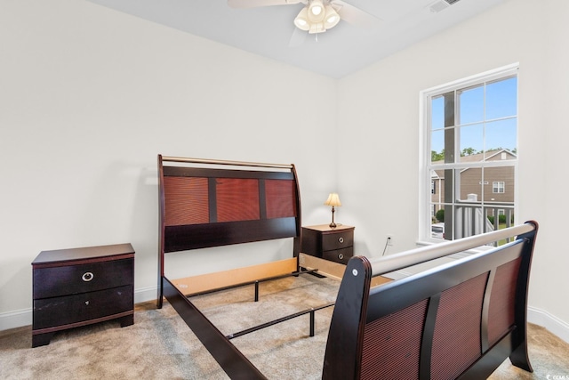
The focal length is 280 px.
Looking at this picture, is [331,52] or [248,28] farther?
[331,52]

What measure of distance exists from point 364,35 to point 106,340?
11.9ft

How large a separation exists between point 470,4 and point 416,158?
1.50 meters

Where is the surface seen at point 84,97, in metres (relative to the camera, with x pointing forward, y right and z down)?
(2.54, -1.79, -0.83)

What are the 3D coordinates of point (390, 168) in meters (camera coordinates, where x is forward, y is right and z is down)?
(3.55, 1.33, -0.27)

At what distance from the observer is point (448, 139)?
10.2ft

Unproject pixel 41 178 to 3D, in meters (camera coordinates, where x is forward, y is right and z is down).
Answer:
(2.37, -2.03, -0.10)

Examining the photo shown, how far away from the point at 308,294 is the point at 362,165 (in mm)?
1900

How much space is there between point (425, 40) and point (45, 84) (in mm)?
3724

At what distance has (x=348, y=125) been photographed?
411 centimetres

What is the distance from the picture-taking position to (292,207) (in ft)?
11.2

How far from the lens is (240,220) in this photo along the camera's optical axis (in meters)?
3.05

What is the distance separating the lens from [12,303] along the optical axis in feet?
7.47

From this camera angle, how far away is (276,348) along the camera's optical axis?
6.46 feet

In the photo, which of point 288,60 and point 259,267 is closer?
point 259,267

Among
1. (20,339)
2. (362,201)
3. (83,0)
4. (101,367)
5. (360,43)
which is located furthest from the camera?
(362,201)

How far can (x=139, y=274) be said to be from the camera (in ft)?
9.17

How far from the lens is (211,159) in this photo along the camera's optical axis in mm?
2996

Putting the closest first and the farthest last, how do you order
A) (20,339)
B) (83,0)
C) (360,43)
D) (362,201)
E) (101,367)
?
1. (101,367)
2. (20,339)
3. (83,0)
4. (360,43)
5. (362,201)

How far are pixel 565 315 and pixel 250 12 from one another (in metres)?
3.56

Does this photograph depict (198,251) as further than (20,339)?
Yes

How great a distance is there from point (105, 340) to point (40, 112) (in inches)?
75.1

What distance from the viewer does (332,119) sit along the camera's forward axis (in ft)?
14.0
